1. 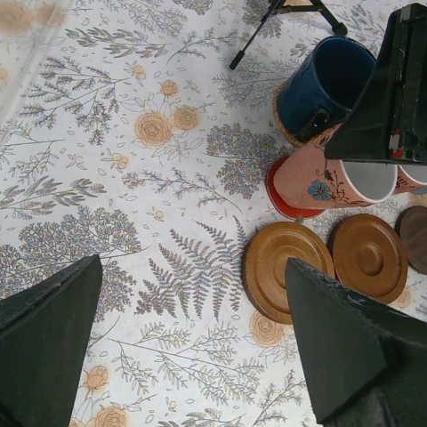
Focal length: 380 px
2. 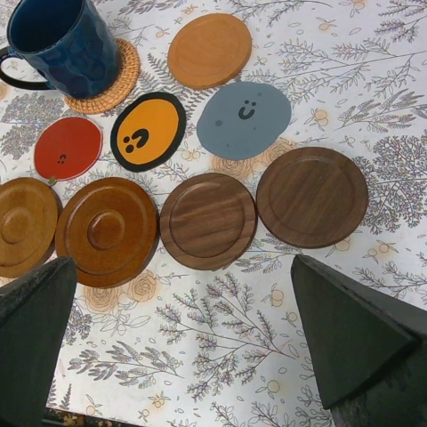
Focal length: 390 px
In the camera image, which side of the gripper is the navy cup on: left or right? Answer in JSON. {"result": "left"}
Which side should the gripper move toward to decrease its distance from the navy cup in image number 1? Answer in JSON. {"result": "right"}
